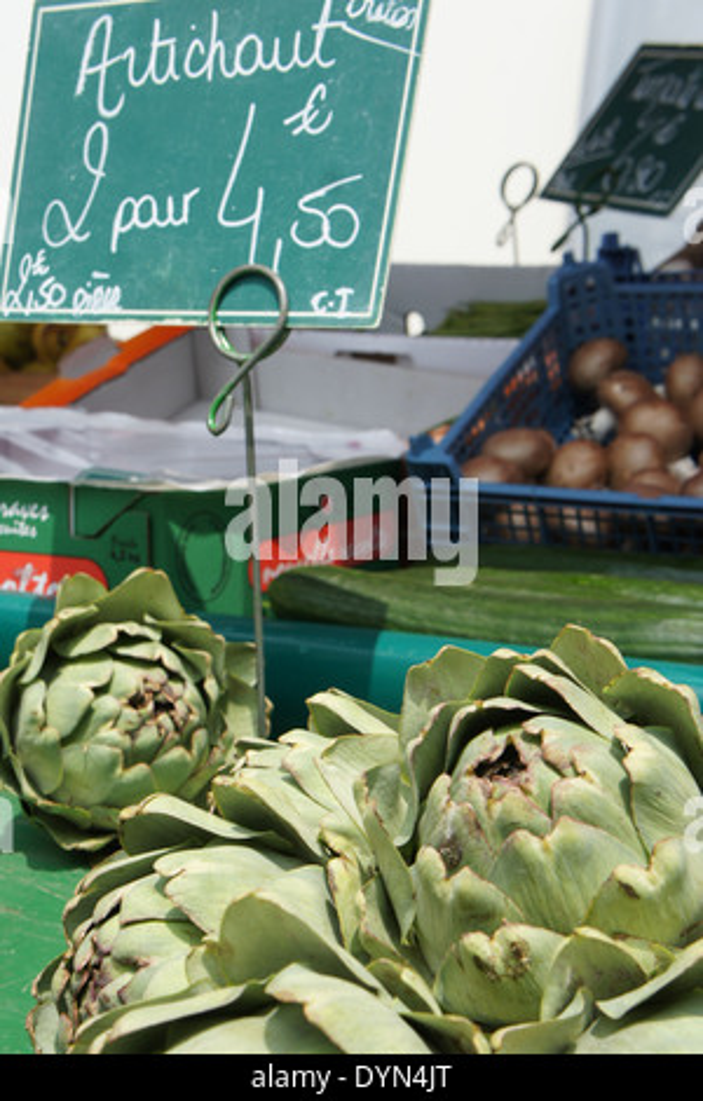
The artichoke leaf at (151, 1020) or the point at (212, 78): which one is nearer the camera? the artichoke leaf at (151, 1020)
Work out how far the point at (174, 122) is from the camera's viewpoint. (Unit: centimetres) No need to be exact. 62 centimetres
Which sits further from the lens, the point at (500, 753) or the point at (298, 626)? the point at (298, 626)
